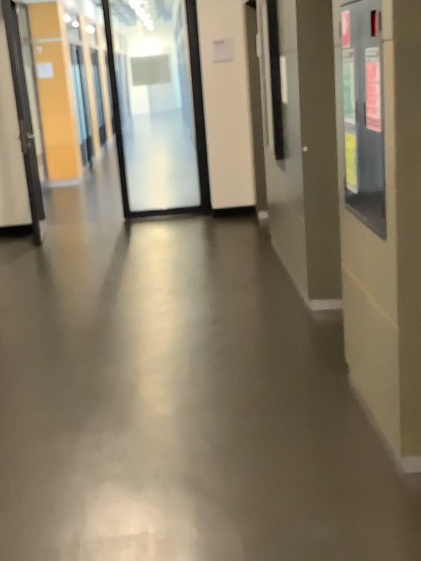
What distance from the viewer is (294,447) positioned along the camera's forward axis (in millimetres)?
3457

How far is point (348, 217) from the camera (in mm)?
3698

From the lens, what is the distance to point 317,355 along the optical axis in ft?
14.8

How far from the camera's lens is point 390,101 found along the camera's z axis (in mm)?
2850

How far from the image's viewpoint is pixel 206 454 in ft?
11.3

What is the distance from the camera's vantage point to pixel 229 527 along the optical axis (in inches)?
114

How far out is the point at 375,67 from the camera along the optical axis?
3.20m

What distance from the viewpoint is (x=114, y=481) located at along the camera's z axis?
128 inches

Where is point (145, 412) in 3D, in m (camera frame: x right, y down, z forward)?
(-0.31, 0.62, 3.88)

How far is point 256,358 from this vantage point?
4.48 meters
